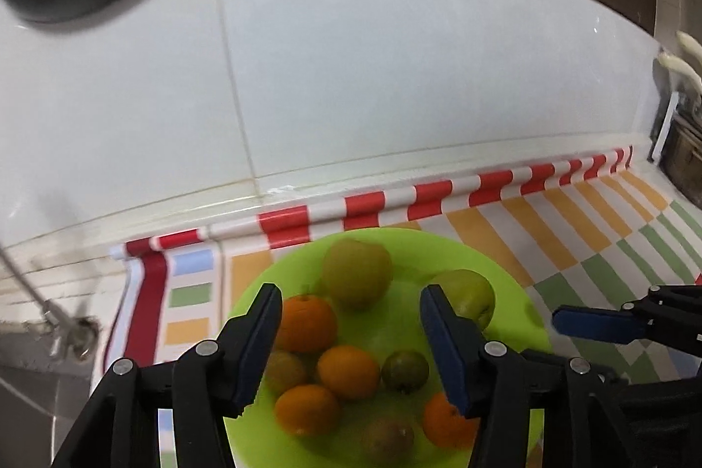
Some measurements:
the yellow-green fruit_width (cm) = 5
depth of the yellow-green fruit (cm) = 20
